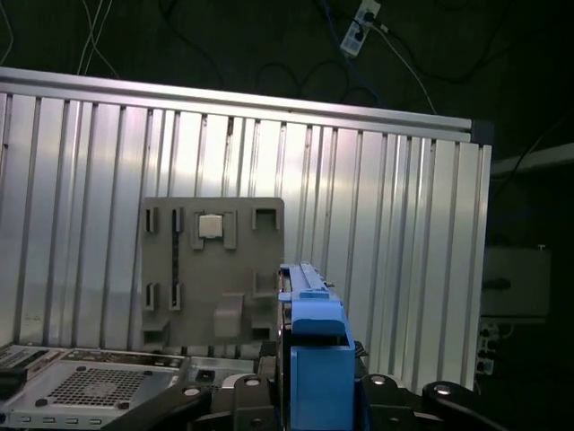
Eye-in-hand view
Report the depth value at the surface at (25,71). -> 51.1 centimeters
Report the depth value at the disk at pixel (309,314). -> 12.0 centimeters
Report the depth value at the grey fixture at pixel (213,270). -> 52.3 centimeters
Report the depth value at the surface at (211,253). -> 52.2 centimeters
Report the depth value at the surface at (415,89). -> 141.5 centimeters
